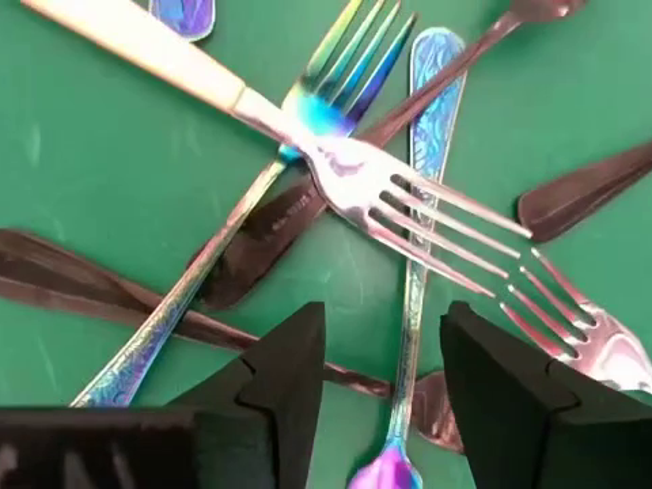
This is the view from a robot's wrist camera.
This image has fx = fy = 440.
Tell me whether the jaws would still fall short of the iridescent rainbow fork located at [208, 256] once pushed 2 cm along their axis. yes
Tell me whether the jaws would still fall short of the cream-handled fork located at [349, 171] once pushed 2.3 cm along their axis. yes
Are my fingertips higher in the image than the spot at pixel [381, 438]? yes
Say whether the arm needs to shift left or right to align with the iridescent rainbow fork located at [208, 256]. left
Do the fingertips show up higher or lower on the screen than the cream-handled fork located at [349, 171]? lower
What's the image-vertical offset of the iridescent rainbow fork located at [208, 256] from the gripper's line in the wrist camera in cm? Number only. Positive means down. -0.4
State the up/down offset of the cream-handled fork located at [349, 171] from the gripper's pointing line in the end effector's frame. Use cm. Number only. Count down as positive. -2.7
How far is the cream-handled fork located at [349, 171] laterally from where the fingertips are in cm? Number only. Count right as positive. -0.7
